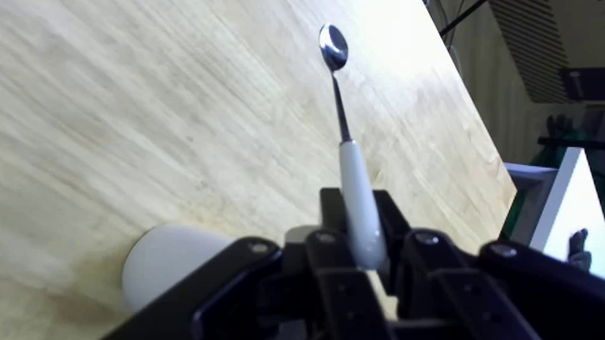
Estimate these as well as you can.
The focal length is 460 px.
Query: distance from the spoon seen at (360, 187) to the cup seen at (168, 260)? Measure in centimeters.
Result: about 16.4 cm
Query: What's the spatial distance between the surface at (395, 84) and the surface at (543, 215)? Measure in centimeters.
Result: about 64.0 cm
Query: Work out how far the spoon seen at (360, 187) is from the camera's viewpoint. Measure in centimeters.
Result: about 15.6 cm
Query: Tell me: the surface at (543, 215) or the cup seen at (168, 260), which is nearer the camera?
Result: the cup seen at (168, 260)
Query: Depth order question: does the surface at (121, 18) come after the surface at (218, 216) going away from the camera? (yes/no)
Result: no
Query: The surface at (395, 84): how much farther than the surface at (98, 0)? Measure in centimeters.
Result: about 21.6 cm
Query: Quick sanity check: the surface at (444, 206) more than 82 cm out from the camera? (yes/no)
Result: no
